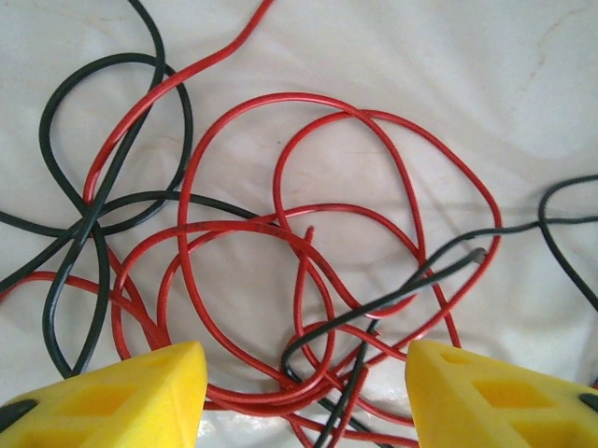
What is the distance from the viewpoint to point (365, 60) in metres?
0.159

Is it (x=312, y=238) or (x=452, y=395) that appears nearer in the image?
(x=452, y=395)

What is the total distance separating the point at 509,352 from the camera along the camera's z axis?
17.6 cm

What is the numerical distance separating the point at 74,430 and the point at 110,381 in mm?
13

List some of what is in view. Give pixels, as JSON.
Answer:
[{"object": "cables", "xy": [290, 94]}]

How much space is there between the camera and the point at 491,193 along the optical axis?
17.4 centimetres

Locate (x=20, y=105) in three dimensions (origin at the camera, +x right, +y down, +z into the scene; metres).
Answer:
(-0.098, -0.041, 0.127)

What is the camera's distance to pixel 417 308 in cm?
16.4

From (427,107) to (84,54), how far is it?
0.141m

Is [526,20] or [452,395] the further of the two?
[526,20]

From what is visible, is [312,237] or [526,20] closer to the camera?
[312,237]

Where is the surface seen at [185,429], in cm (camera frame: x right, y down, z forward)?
(-2.5, 4.6, 8.0)

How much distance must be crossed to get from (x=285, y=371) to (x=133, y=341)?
0.058 meters

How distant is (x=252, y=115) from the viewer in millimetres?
147

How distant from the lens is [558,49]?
0.185m

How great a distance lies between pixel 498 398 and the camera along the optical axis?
0.072 metres

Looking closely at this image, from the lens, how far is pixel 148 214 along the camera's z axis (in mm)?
134

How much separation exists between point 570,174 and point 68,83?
8.99 inches
